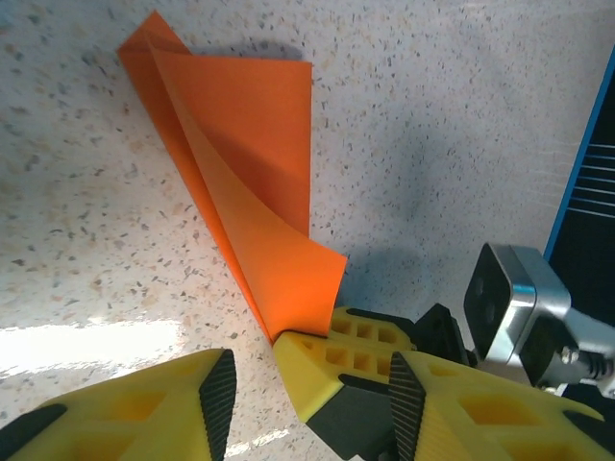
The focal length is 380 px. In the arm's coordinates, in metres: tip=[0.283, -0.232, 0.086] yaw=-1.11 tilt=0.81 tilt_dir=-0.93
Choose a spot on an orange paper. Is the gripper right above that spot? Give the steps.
Orange paper: pixel (232, 117)
Where the gripper would land: (172, 272)
Offset right in the picture ~ 0.029 m
Offset up in the picture ~ 0.057 m
Picture right, in the arm's axes = (cos(yaw), sin(yaw)) = (cos(-1.11), sin(-1.11)) = (0.445, -0.896)
Picture up, in the arm's axes = (-sin(yaw), cos(yaw)) = (0.896, 0.445)
Move = offset right * picture right + offset up * picture up = 0.029 * (0.445, -0.896) + 0.057 * (0.896, 0.445) = (0.064, -0.001) m
Goal = tip + move = (0.283, -0.232) + (0.064, -0.001) = (0.347, -0.233) m
Distance to move = sqrt(0.064**2 + (-0.001)**2) = 0.064 m
Lined up (within 0.02 m)? 0.064 >= 0.02, so no
